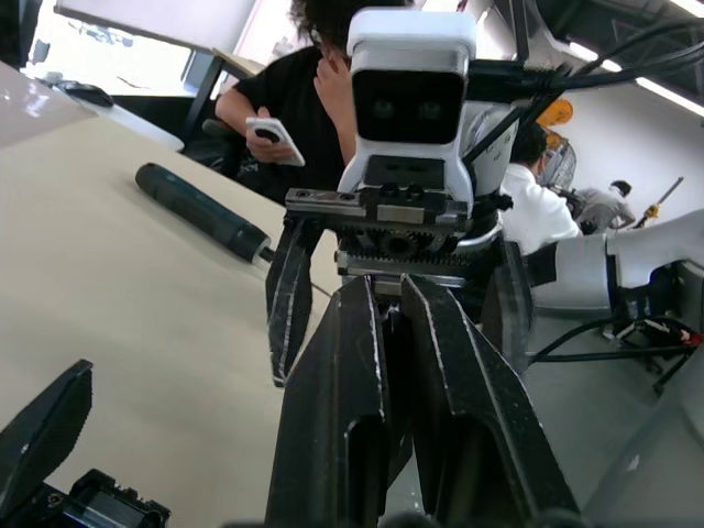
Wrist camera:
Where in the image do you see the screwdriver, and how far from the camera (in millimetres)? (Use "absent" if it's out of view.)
(204, 208), 479 mm
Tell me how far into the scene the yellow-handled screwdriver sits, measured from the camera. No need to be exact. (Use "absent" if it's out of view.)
absent
